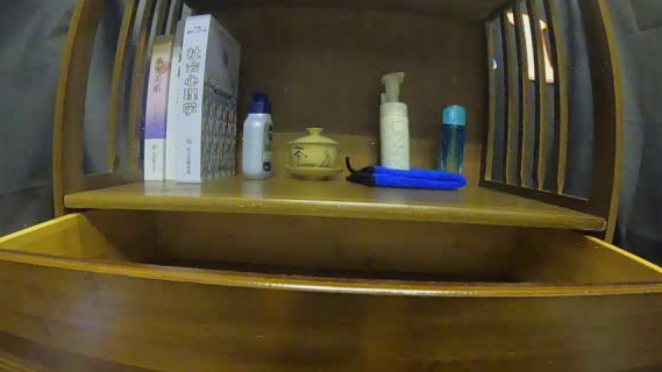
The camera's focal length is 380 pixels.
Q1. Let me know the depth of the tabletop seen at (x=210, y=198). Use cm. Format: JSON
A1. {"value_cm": 31.7}

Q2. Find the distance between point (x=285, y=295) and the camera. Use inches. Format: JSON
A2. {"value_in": 5.3}

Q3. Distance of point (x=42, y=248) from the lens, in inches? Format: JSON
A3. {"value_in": 9.7}

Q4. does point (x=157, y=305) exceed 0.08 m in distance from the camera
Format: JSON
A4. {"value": true}

